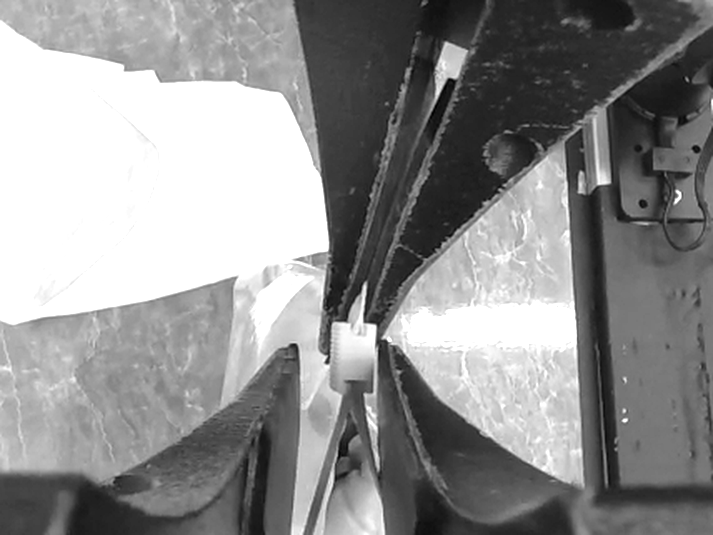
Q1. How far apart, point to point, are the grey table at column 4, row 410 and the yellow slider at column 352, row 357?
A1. 36.5cm

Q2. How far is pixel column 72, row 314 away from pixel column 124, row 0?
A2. 23.8cm

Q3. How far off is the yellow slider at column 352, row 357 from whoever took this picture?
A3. 13.4cm

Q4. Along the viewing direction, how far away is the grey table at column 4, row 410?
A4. 41.1cm

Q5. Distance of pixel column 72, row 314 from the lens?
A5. 42.5cm

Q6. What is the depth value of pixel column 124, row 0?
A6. 48.4cm

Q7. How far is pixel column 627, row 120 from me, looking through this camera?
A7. 45.1cm

